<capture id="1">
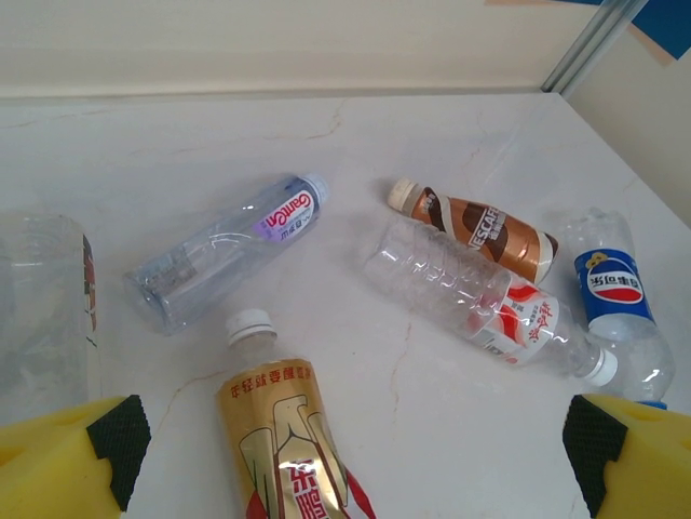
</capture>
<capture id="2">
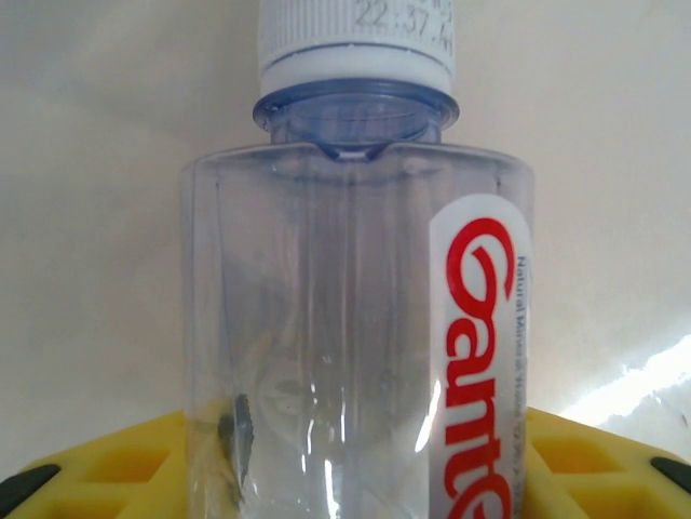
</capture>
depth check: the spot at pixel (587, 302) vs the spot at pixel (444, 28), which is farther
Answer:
spot at pixel (587, 302)
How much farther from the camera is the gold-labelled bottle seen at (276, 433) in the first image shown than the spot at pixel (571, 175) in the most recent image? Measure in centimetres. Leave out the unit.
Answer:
12.5
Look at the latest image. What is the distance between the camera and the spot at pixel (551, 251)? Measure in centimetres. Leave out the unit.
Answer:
10.1
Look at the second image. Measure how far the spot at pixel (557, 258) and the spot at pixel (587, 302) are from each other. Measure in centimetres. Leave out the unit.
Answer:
1.3
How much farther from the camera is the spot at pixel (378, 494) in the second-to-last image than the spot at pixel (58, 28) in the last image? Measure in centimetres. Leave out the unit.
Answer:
18.5
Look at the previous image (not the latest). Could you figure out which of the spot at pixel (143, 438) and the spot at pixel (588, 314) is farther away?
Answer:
spot at pixel (588, 314)
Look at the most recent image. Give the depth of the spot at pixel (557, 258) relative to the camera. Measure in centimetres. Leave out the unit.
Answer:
10.2
